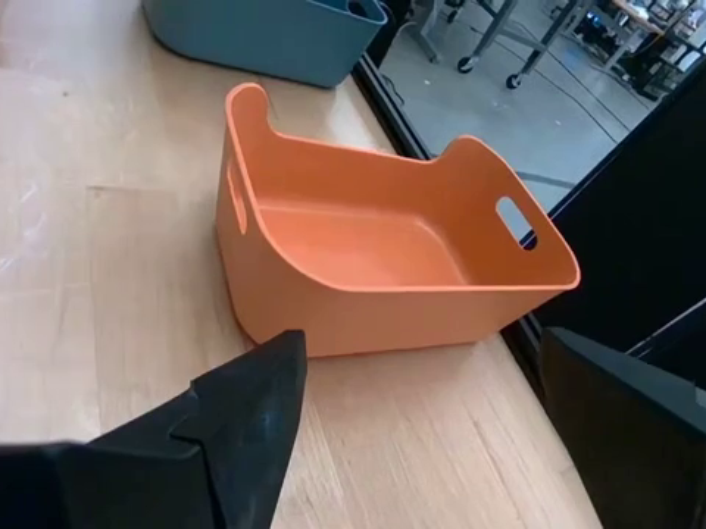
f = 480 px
how far forward along the gripper's pointing direction is the orange bin at [377, 252] relative to the finger tips
0.222 m.
sideways offset the orange bin at [377, 252] vs gripper
0.013 m to the left.
